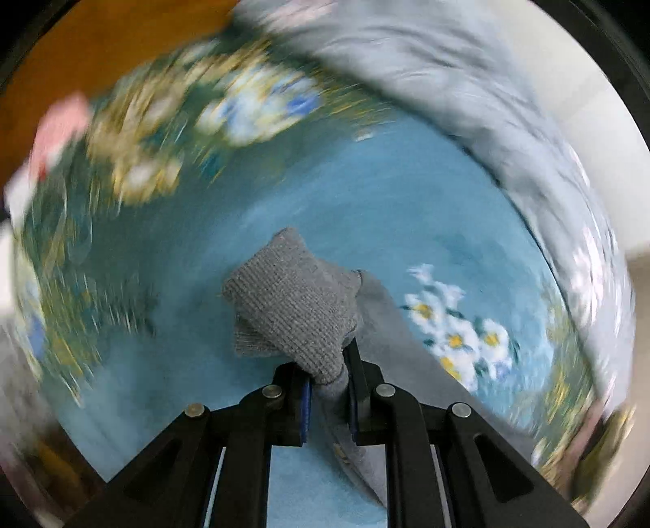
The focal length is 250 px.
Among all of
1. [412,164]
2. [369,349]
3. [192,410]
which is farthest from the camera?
[412,164]

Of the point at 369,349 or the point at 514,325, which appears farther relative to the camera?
the point at 514,325

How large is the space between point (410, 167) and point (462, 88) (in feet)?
0.695

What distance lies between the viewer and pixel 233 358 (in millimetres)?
231

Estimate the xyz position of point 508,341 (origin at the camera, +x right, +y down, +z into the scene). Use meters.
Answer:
(0.288, 0.098, 0.303)

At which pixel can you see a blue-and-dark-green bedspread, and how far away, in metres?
(366,195), 0.305 metres

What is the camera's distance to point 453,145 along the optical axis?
37.2cm

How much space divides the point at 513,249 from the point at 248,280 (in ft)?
1.495

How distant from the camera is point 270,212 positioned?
273 mm

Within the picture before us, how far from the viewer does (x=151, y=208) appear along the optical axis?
241 mm

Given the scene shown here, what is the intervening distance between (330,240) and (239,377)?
0.582 feet

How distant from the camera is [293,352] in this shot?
0.290 ft

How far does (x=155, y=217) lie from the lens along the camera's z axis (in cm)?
24.1

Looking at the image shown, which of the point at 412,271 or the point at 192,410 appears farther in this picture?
the point at 412,271

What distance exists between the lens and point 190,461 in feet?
0.137

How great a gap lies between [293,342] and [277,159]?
26.9cm

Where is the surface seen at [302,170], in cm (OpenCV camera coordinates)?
(-2.6, -13.6, 29.4)

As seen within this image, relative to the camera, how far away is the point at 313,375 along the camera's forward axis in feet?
0.291
